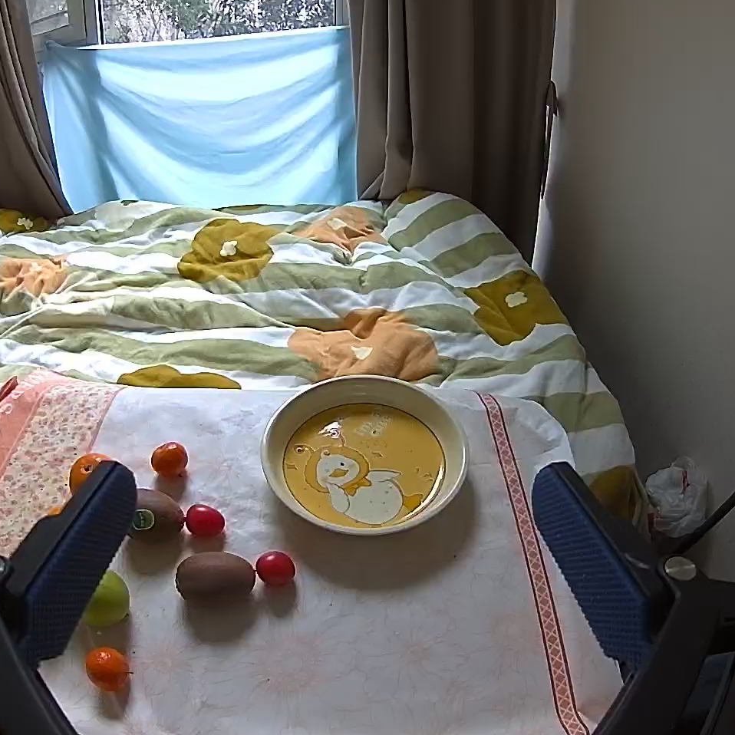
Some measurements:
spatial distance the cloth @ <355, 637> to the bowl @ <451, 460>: 20 cm.
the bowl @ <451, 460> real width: 20 cm.
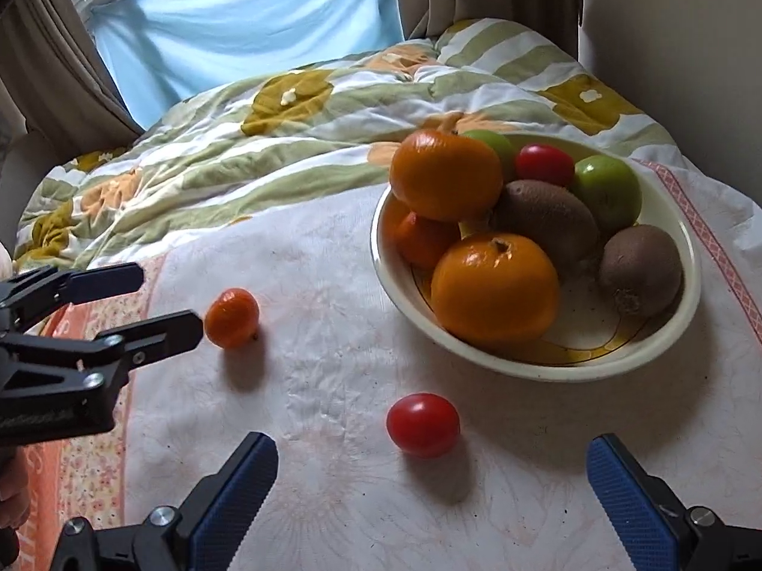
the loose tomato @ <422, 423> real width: 3 cm.
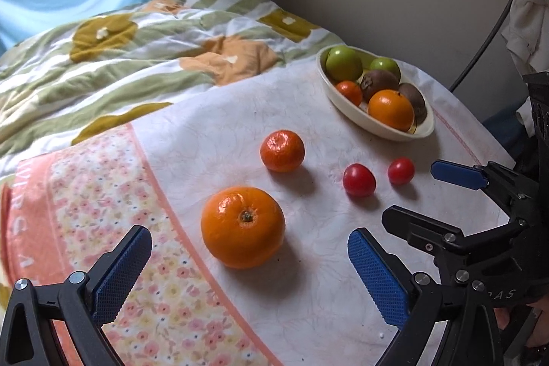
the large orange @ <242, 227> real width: 6 cm.
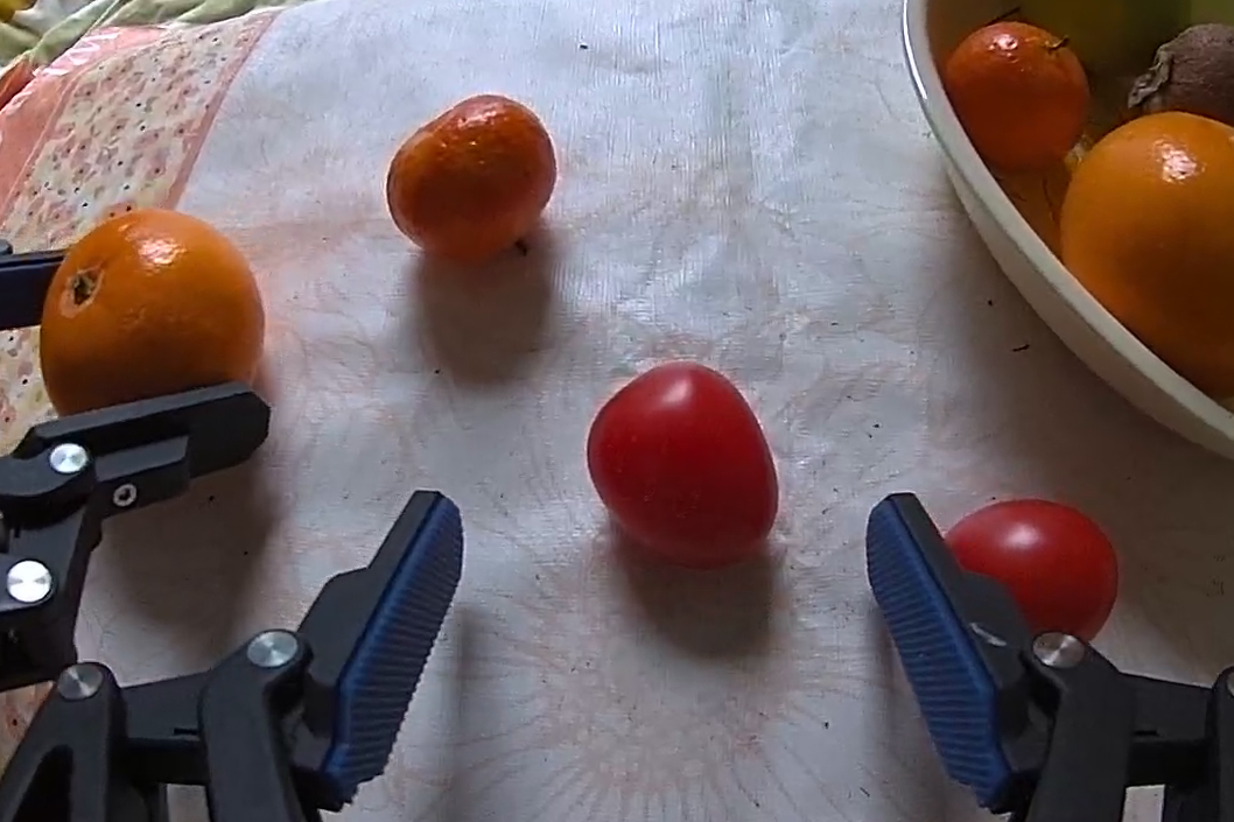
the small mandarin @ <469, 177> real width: 4 cm.
